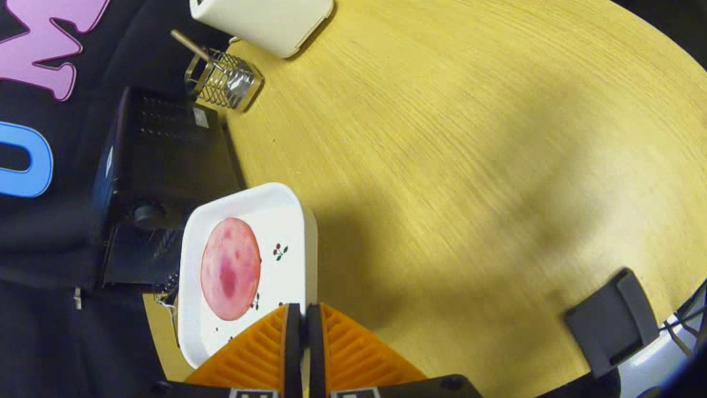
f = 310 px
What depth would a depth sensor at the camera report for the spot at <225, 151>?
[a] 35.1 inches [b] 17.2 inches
b
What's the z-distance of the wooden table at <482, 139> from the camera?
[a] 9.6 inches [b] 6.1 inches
a
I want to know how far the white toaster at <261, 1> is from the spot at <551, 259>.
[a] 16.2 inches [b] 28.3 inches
a
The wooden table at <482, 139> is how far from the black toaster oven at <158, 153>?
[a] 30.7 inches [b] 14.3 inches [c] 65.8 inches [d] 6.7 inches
b
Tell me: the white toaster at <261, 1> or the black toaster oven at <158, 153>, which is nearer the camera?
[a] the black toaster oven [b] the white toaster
b
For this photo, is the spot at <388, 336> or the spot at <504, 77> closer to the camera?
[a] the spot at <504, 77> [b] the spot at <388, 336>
a
